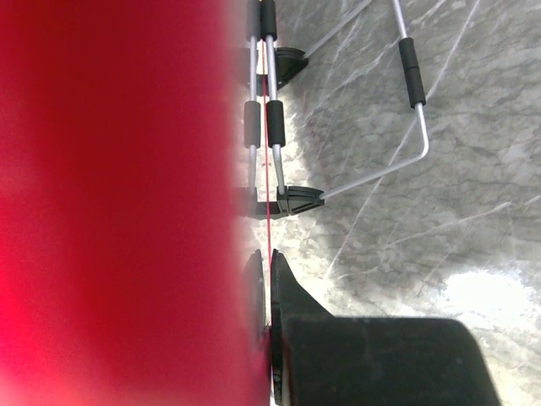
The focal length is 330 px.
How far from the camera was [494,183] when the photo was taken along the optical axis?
198 mm

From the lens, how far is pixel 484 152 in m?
0.202

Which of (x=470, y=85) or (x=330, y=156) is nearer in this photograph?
(x=470, y=85)

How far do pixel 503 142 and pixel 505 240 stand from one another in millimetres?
58

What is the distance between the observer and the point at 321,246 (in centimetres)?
31.4

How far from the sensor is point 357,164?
0.279 m

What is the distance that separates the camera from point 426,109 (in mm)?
231

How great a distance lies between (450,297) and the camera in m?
0.220

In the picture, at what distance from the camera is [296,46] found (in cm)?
33.8

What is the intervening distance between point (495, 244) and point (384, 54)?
0.158 meters

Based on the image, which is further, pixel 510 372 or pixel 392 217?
pixel 392 217

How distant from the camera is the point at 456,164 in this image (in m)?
0.216

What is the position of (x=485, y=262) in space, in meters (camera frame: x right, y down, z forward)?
(0.128, 0.038, 0.203)

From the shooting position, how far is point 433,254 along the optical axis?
0.229m

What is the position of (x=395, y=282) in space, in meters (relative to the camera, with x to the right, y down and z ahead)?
(0.090, 0.062, 0.252)

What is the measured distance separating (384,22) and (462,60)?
0.245 ft

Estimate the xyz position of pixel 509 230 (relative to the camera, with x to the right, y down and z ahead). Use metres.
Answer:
(0.135, 0.017, 0.192)

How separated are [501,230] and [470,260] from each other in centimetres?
2.7

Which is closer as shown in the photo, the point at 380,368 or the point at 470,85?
the point at 380,368

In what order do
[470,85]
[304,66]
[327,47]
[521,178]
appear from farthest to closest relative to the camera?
[304,66]
[327,47]
[470,85]
[521,178]

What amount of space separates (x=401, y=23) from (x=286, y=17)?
0.494ft

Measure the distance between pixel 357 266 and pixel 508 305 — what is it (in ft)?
0.364

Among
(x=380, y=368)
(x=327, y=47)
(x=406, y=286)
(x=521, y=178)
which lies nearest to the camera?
(x=380, y=368)
